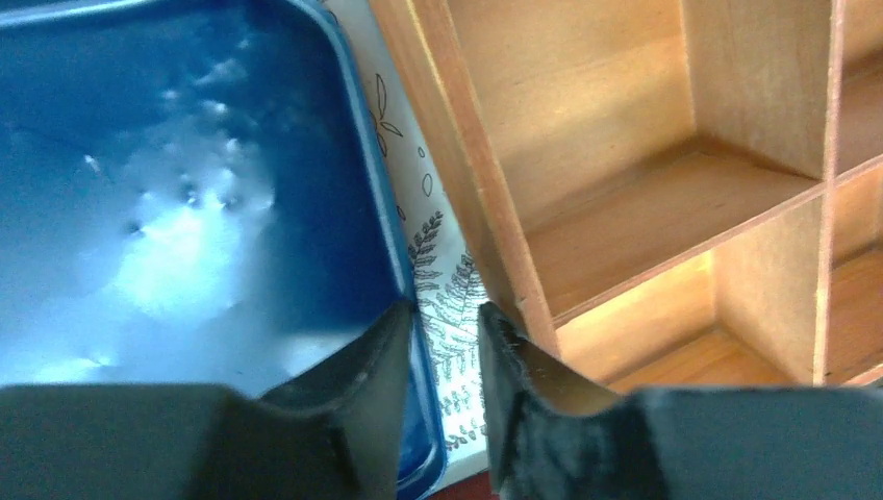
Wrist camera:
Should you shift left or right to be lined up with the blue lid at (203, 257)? left
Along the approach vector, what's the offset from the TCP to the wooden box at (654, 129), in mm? 42 millimetres
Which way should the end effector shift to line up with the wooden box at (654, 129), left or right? right
